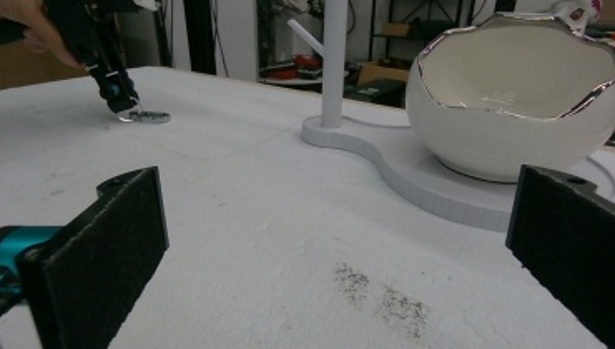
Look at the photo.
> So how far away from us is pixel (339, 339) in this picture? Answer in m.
about 0.152 m
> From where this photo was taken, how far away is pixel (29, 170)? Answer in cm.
about 29.5 cm
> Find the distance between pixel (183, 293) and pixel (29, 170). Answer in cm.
about 22.0 cm
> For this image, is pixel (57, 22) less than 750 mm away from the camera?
yes
